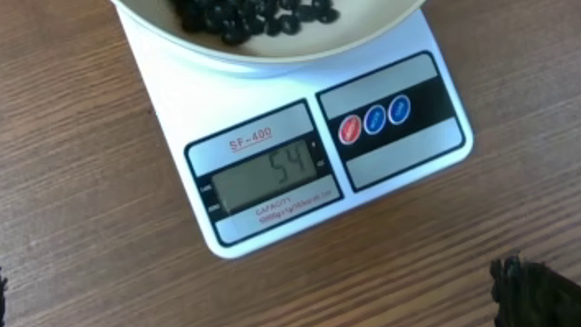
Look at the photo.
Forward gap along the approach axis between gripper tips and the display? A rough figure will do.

Close to 157 mm.

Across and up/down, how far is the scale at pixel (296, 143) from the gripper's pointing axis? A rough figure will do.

Move the gripper 17 mm to the right and 70 mm down.

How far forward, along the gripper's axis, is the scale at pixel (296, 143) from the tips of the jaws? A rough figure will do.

165 mm.

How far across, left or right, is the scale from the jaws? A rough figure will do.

Should be 17 mm to the right.

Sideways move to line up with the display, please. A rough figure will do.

Estimate: 8 mm to the right.

